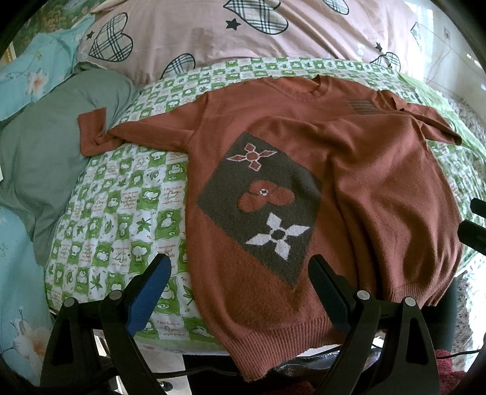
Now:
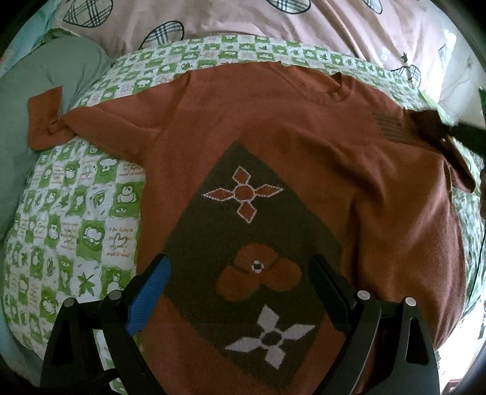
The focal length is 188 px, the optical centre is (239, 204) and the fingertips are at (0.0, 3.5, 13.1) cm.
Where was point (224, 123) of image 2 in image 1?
[235, 122]
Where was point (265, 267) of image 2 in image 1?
[269, 192]
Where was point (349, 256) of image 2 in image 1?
[328, 187]
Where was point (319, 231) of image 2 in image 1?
[305, 173]
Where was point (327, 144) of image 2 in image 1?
[306, 124]
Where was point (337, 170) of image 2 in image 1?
[315, 138]
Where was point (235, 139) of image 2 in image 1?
[244, 130]
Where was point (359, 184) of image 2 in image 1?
[332, 144]
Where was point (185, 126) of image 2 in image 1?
[210, 126]
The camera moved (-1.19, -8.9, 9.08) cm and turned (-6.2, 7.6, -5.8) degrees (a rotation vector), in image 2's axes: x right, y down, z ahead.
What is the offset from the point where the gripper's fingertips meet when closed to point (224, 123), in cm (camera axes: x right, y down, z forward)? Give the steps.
Same point in image 1: (235, 122)
Lens distortion: too large to triangulate
Depth ≈ 20.2 cm
Right of the camera ≈ -1.6 cm
Down from the camera ≈ -9.3 cm
From the fingertips = (right, down, depth) − fingertips = (-1.6, -9.3, 20.2) − (0.0, 3.5, 13.1) = (-1.6, -12.8, 7.1) cm
Would the fingertips close on that exact spot? no
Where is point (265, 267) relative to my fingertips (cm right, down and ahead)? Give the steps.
Same point in image 1: (269, 192)
Lens distortion: small
Without the rotation = (269, 192) rotated by (6.2, -7.6, 5.8) degrees = (246, 173)
Disparity in y = 173 − 267 = -94 px
Pixels from centre = 173 − 204 = -31 px
Depth = (focal length × move down − pixels from centre × move ahead) / disparity = (188 × (-8.9) − (-31) × 9.08) / (-94) = (-1673.2 − (-281.48)) / (-94) = -1391.72 / (-94) = 14.8 cm
Right of the camera ≈ 2.2 cm
Down from the camera ≈ 5.2 cm
From the fingertips = (right, down, depth) − fingertips = (2.2, 5.2, 14.8) − (0.0, 3.5, 13.1) = (2.2, 1.7, 1.7) cm
Would the fingertips close on that exact spot? no
